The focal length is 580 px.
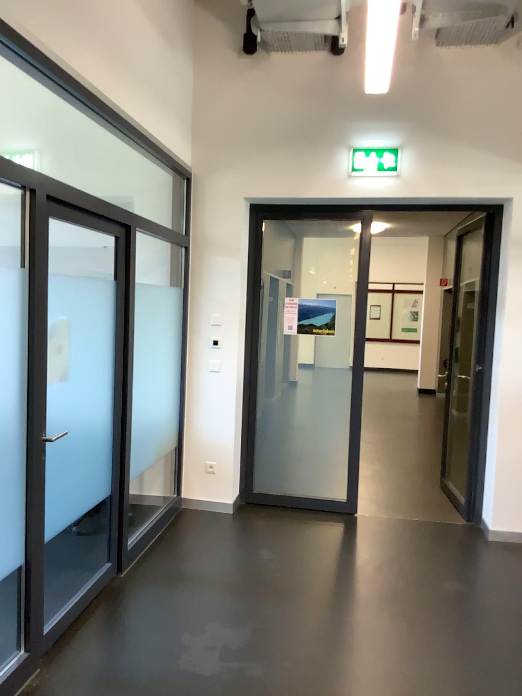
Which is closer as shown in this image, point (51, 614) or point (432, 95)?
point (51, 614)

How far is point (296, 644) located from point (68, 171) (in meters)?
3.39

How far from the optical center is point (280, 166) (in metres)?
4.29

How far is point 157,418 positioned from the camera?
14.3 ft

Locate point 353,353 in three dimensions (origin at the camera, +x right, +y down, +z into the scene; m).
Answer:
(0.73, 0.10, 4.50)

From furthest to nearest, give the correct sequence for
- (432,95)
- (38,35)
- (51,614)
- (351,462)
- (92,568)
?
1. (351,462)
2. (432,95)
3. (92,568)
4. (51,614)
5. (38,35)

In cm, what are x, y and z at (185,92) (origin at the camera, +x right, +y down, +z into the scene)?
(-56, -186, 432)

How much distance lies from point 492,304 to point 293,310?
1.49 metres

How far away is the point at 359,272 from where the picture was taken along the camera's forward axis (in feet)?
14.8

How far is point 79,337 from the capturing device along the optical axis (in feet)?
9.44

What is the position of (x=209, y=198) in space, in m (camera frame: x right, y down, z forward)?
(-0.39, -1.09, 4.41)

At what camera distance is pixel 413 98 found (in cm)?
409

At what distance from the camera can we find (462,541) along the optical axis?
4.03m

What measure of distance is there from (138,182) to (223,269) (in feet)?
3.04

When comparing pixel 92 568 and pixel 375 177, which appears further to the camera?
pixel 375 177

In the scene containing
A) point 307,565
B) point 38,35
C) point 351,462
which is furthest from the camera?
point 351,462

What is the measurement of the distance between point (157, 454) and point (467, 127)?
328cm

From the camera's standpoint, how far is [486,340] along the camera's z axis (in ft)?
14.0

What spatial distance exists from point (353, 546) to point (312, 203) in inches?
97.5

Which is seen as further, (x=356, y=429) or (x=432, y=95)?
(x=356, y=429)

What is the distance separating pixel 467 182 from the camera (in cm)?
406

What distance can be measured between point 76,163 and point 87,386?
1956 mm

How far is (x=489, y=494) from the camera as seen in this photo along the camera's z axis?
166 inches
